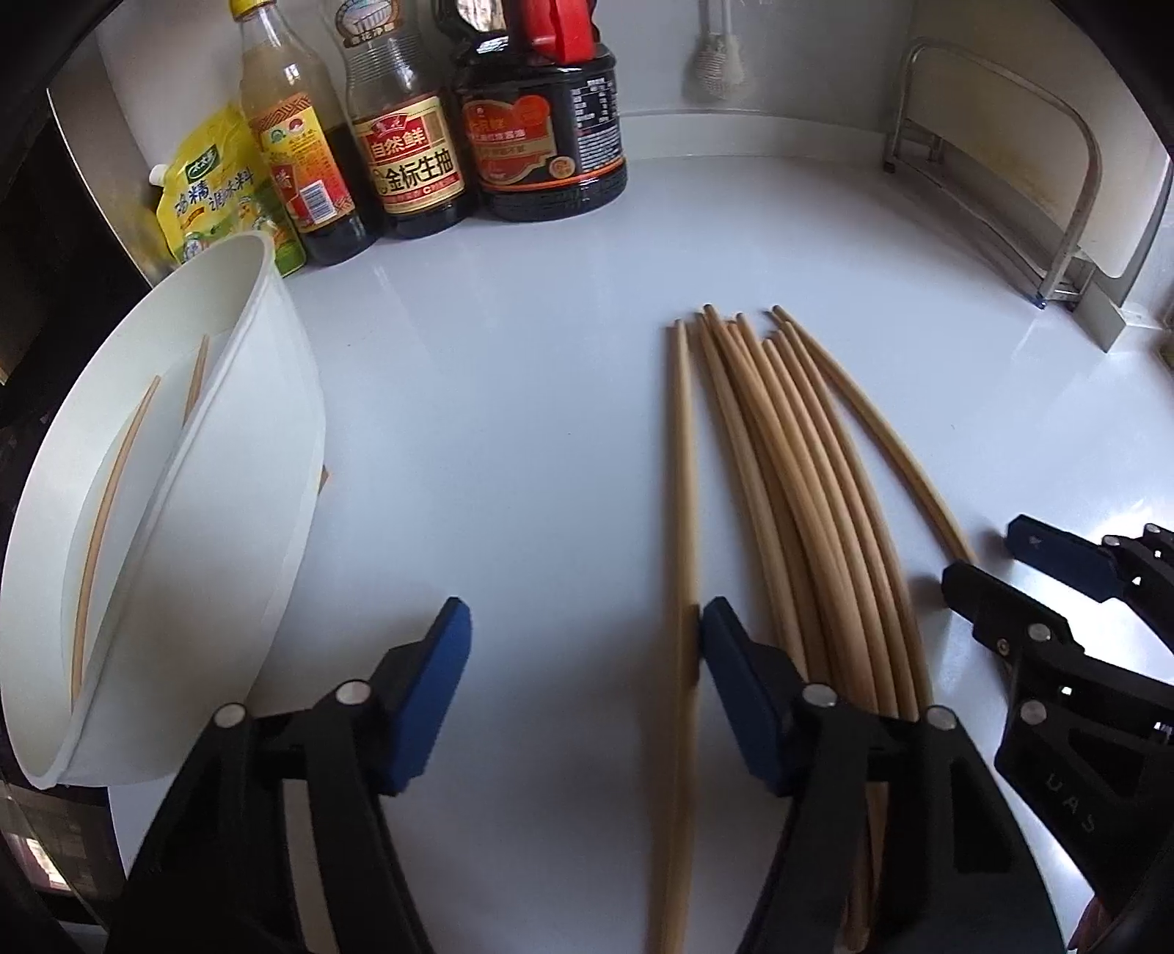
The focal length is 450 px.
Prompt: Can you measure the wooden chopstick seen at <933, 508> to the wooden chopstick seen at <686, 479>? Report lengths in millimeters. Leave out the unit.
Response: 97

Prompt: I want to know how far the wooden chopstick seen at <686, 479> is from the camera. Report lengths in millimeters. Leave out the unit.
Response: 146

